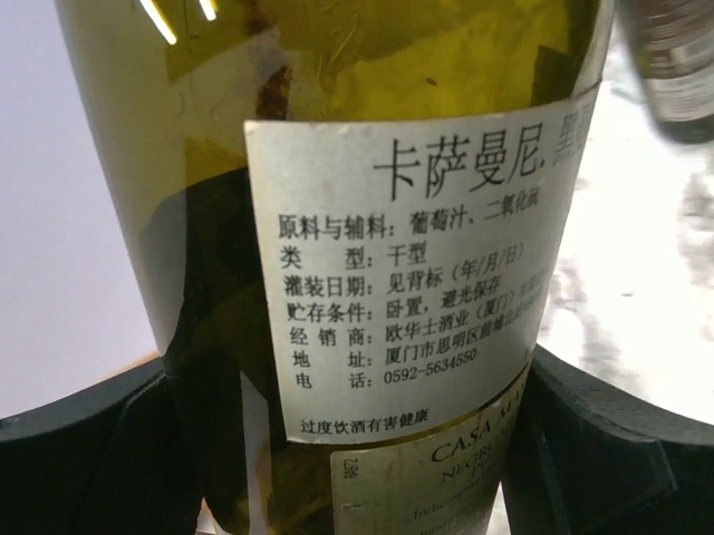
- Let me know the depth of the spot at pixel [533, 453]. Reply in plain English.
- The distance between the lens and the spot at pixel [533, 453] is 0.100 meters.
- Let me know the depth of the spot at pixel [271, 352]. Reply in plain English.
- The distance between the lens and the spot at pixel [271, 352] is 0.067 meters.
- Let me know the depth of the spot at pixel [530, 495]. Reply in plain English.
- The distance between the lens and the spot at pixel [530, 495] is 0.103 meters.
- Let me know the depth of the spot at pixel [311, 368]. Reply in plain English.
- The distance between the lens and the spot at pixel [311, 368] is 0.067 meters.
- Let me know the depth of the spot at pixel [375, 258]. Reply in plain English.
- The distance between the lens and the spot at pixel [375, 258] is 0.059 meters.
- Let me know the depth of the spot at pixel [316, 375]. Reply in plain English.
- The distance between the lens and the spot at pixel [316, 375] is 0.067 meters.
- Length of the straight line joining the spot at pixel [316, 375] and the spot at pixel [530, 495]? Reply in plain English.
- Measured point to point, the spot at pixel [316, 375] and the spot at pixel [530, 495] are 0.067 meters apart.
